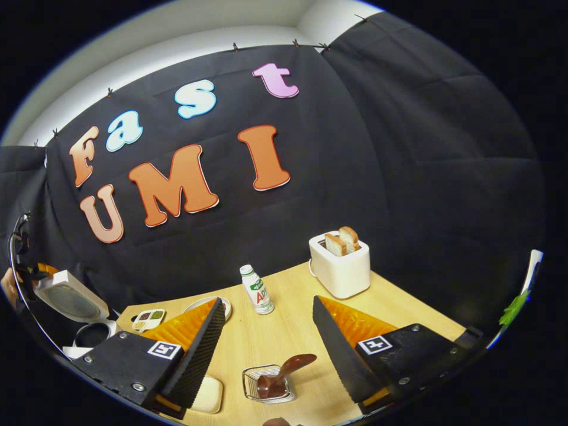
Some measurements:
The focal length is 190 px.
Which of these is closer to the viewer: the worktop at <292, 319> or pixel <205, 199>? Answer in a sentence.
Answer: Of the worktop at <292, 319> and pixel <205, 199>, the lower depth value goes to the worktop at <292, 319>.
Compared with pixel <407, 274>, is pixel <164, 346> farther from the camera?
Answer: no
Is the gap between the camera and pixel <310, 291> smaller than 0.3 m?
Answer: no
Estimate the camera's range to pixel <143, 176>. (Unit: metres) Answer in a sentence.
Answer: Pixel <143, 176> is at a depth of 0.660 m.
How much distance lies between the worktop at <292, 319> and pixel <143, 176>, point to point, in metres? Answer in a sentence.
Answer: The distance of the worktop at <292, 319> from pixel <143, 176> is about 0.860 m.
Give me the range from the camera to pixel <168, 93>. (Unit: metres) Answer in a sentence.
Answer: The depth of pixel <168, 93> is 0.617 m.
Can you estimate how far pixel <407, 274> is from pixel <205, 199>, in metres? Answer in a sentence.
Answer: A string stretched from pixel <205, 199> to pixel <407, 274> would measure 1.106 m.
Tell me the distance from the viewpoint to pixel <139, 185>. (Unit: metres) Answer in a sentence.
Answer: Relative to the camera, pixel <139, 185> sits at a depth of 0.662 m.
